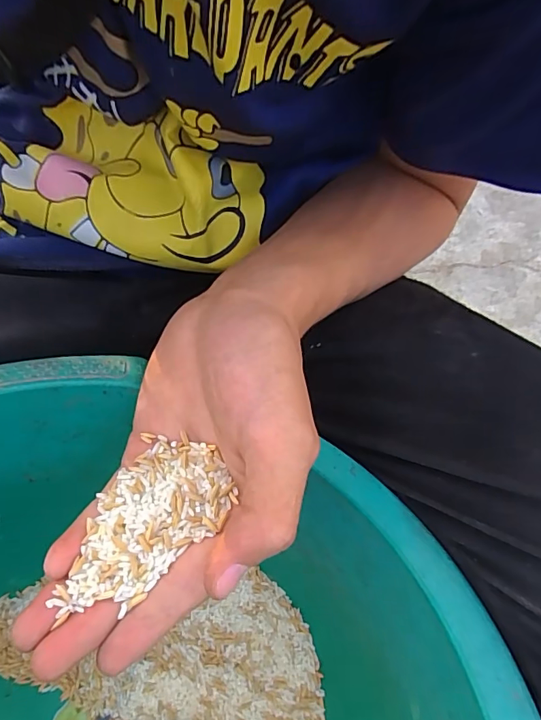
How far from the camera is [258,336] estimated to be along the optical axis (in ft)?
0.539

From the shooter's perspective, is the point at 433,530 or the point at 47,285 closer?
the point at 433,530

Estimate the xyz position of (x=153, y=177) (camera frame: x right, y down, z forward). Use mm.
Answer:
(-74, -108, 306)

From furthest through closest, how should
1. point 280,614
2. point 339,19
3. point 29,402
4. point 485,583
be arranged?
point 280,614 → point 29,402 → point 339,19 → point 485,583

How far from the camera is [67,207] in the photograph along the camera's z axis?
300 mm

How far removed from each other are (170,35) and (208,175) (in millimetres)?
76

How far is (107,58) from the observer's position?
0.254 m

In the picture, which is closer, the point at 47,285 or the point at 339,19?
the point at 339,19

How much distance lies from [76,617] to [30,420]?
0.396 feet

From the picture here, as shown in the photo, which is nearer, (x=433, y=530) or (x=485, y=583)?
(x=485, y=583)

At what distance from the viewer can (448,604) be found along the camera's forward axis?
163mm

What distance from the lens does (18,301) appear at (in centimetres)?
32.1

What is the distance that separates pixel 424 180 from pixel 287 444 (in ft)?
0.762

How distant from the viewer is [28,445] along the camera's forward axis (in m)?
0.245

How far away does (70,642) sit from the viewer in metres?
0.144

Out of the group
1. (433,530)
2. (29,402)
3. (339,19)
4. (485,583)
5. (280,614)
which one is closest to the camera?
(485,583)

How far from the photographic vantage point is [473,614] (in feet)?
0.526

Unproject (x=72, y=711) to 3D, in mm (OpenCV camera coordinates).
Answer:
(-122, 216, 238)

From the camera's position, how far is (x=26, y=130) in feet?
1.081

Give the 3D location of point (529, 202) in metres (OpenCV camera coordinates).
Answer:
(0.427, -0.246, 0.858)

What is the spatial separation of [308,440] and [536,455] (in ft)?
0.293

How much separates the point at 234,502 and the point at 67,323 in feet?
0.694

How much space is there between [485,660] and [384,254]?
0.684ft
